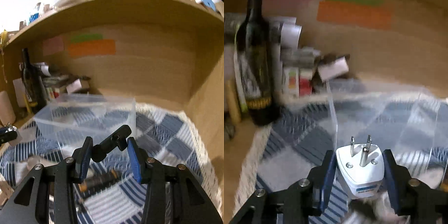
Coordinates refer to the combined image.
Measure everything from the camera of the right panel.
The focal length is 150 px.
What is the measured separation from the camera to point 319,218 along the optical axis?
0.149 m

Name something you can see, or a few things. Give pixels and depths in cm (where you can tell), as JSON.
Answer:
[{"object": "clear plastic box", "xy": [384, 114]}, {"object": "white plug adapter", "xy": [359, 166], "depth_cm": 10.6}, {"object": "dark wine bottle", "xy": [254, 60], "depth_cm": 22.0}]

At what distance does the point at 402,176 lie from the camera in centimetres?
7.9

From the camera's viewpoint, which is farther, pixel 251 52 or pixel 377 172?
pixel 251 52

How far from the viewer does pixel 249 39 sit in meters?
0.203

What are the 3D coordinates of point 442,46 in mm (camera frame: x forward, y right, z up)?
(383, 351, 230)

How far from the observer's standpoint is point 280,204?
0.223ft

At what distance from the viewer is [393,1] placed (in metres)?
0.317

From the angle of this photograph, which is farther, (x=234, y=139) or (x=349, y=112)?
(x=349, y=112)

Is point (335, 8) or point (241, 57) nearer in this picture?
point (241, 57)

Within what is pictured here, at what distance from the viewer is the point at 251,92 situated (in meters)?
0.248

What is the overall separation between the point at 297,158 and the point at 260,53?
18.4 cm

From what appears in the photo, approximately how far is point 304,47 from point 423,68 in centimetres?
38.5

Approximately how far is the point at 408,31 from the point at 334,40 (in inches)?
8.68

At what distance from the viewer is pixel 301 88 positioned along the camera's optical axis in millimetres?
343

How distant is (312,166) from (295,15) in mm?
370

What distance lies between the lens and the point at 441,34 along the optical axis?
358mm

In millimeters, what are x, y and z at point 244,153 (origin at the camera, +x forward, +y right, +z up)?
(226, -165, -71)
